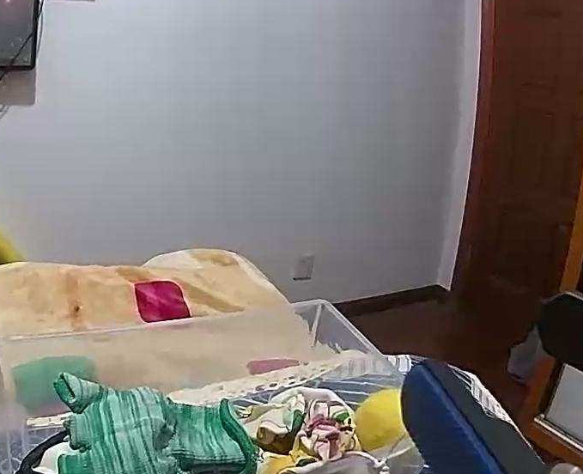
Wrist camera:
What distance is the point at (551,157) from the camera at? Answer: Approximately 1.96 meters.
Identify the one closer to the camera: the point at (420,270) or the point at (28,86). Answer: The point at (28,86).
depth of the point at (498,261) Answer: Approximately 2.24 meters.
What depth does the camera see the point at (403,340) at? Answer: Approximately 2.18 meters.
What is the direct line distance between the point at (545,294) and the point at (403,340)? Answer: Approximately 0.64 meters.
how far away is the point at (420,270) from the point at (551,157) Answer: Approximately 0.85 meters.
From where this photo was taken, how far away is the point at (543,289)? Answer: Approximately 2.03 meters.
